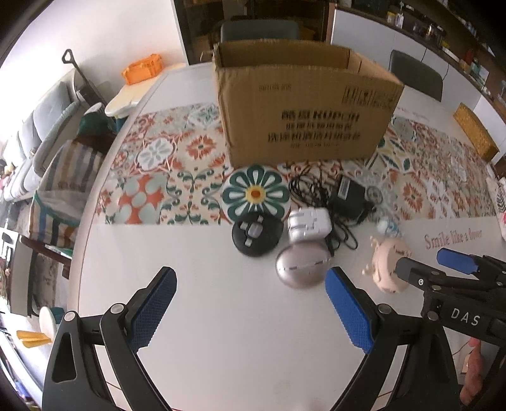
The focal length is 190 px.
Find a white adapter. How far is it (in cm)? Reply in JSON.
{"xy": [309, 223], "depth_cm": 19.3}
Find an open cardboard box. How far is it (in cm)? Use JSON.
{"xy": [303, 104], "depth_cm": 18.3}
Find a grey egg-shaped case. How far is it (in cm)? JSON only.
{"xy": [301, 266], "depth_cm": 19.1}
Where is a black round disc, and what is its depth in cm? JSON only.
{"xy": [257, 233], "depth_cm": 21.0}
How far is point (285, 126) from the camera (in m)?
0.211
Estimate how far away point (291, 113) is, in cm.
19.4
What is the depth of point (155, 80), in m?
1.000
